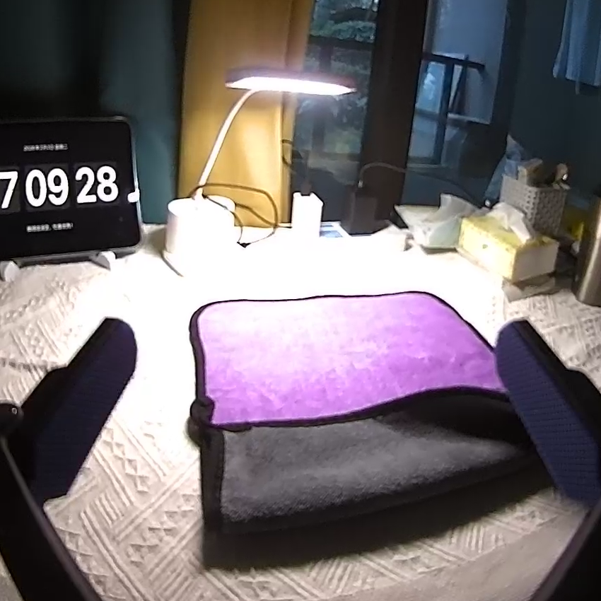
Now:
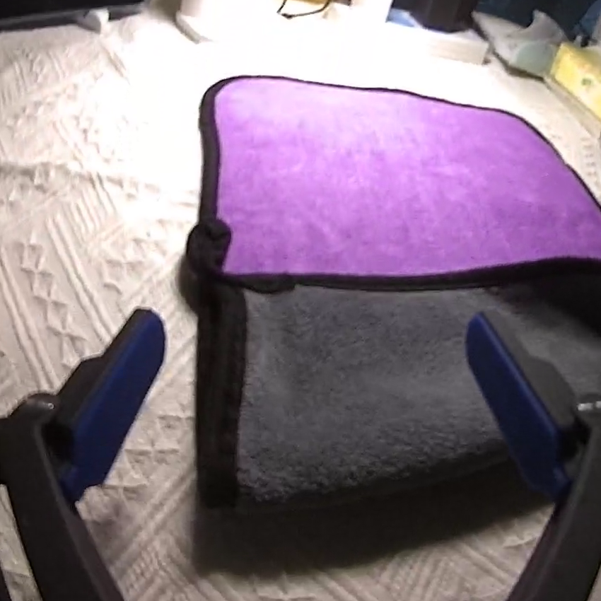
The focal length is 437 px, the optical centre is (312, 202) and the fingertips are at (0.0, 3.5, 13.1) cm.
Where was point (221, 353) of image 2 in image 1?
[212, 460]
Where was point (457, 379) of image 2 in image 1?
[349, 467]
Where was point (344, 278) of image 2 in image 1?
[282, 421]
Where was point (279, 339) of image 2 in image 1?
[243, 453]
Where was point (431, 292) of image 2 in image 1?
[338, 424]
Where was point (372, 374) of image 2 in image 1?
[297, 467]
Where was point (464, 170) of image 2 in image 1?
[371, 345]
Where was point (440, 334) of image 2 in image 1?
[341, 445]
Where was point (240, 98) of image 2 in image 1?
[215, 319]
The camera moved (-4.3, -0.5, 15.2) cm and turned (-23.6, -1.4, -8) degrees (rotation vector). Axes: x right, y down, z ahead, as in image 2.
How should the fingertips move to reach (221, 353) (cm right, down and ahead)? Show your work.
Match in image 1: (212, 460)
Lens distortion: too large to triangulate
Depth ≈ 14.0 cm
Right of the camera ≈ -3.1 cm
Down from the camera ≈ 5.2 cm
Offset = (right, down, depth) - fingertips = (-3.1, 5.2, 14.0) - (0.0, 3.5, 13.1) = (-3.1, 1.7, 0.9) cm
Between the fingers? no
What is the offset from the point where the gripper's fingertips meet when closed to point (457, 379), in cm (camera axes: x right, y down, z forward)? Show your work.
Match in image 1: (349, 467)
Lens distortion: too large to triangulate
Depth ≈ 15.7 cm
Right of the camera ≈ 5.8 cm
Down from the camera ≈ 7.1 cm
Offset = (right, down, depth) - fingertips = (5.8, 7.1, 15.7) - (0.0, 3.5, 13.1) = (5.8, 3.6, 2.6) cm
Between the fingers? no
